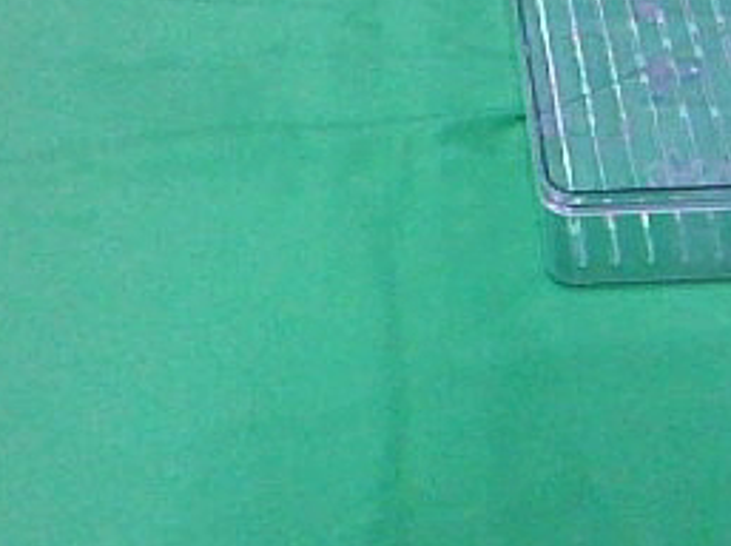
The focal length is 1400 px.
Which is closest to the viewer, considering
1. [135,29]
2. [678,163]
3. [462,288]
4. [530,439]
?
[530,439]

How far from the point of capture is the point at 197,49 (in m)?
0.511

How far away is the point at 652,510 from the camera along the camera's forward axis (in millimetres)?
394

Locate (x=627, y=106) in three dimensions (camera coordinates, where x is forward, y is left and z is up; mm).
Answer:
(488, -92, 58)

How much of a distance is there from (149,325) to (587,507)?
14.5 centimetres

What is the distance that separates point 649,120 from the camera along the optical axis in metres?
0.483

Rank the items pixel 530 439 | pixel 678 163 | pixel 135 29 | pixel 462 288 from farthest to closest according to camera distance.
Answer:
pixel 135 29
pixel 678 163
pixel 462 288
pixel 530 439

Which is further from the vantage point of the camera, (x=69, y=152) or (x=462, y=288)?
(x=69, y=152)

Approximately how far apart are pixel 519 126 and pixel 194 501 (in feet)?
0.574

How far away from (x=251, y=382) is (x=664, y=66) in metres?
0.193

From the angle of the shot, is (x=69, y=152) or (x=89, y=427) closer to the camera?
(x=89, y=427)

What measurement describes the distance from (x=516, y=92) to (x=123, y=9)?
152 millimetres

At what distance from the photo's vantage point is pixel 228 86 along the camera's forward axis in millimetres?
500

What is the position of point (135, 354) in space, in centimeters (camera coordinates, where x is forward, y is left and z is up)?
(43.1, 7.0, -2.5)

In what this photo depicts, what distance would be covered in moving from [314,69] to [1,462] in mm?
179

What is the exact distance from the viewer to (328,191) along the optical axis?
0.468 meters

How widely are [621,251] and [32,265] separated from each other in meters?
0.187

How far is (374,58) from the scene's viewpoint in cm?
50.6

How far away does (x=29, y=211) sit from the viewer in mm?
467

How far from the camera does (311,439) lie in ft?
1.351

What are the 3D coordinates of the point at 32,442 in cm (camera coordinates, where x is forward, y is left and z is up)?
(41.4, 9.6, -4.9)

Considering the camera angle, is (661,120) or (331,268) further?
(661,120)

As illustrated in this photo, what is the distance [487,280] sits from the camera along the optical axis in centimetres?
44.4
